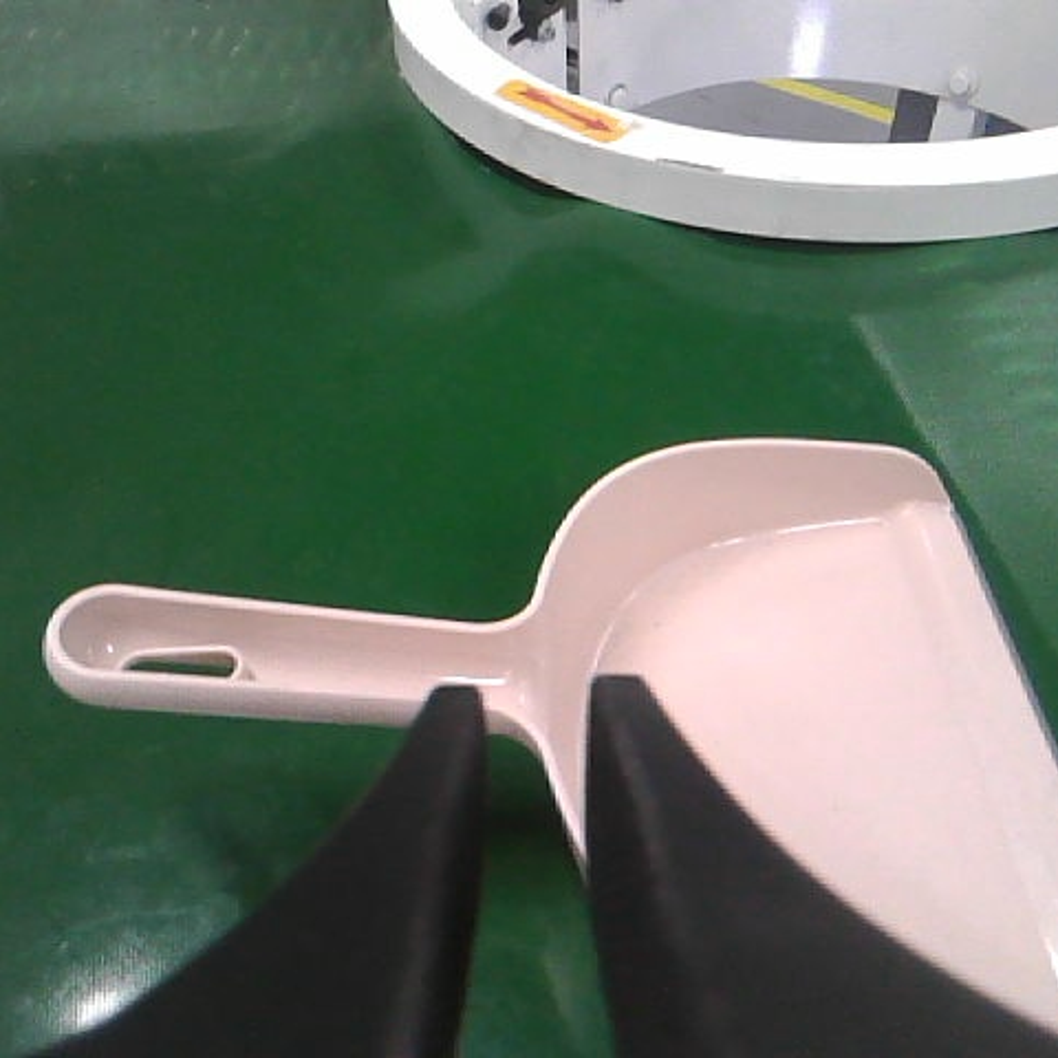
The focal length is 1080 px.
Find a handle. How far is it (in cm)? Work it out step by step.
Pixel: (124, 644)
Edge pixels: (45, 638), (516, 684)
Apparent size = sqrt((516 - 45)**2 + (684 - 638)**2) = 473 px
True size ~ 12.3 cm
Distance = focal length * true size / apparent size = 1080 * 12.3 / 473 = 28.1 cm
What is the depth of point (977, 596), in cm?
38.8
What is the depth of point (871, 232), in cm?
53.6
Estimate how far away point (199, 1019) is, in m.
0.064
